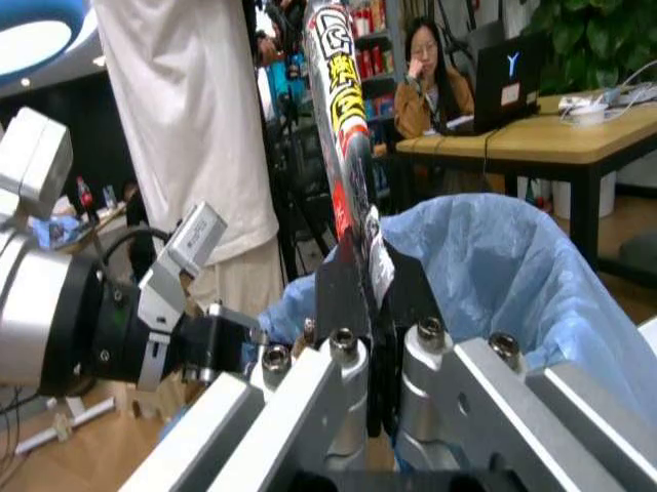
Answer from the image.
**Question:** Not the pixel distance, the real one: how far is pixel (x=204, y=162) from pixel (x=118, y=418)? I need it in feet. Roughly is fine. Digits only.
**Answer:** 6

**Question:** Not the pixel distance, the real one: how far is pixel (x=155, y=30) from pixel (x=555, y=118)? I need it in feet. Roughly is fine. Digits only.
**Answer:** 4

**Question:** Not the pixel distance, the real one: how far is pixel (x=116, y=407) from pixel (x=546, y=120)? I need it in feet. Roughly is fine. Digits only.
**Answer:** 8

**Question:** How far back from the lens is pixel (x=546, y=120)? I need it in feet. Roughly is fine. Digits only.
**Answer:** 4

